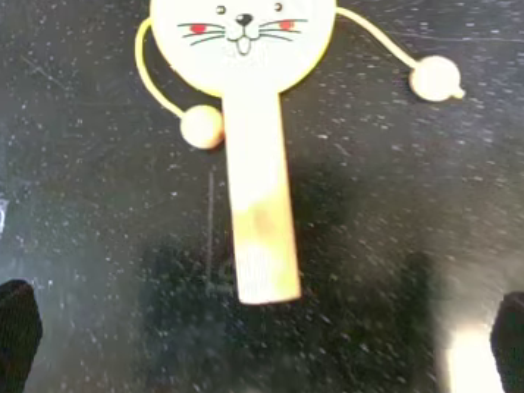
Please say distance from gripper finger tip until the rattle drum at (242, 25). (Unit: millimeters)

around 73 mm

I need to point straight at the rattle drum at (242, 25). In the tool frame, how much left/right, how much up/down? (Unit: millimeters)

left: 8 mm; up: 44 mm

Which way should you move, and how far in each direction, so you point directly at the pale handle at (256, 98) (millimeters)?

left: 4 mm; up: 29 mm

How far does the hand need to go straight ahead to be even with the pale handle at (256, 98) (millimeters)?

around 45 mm

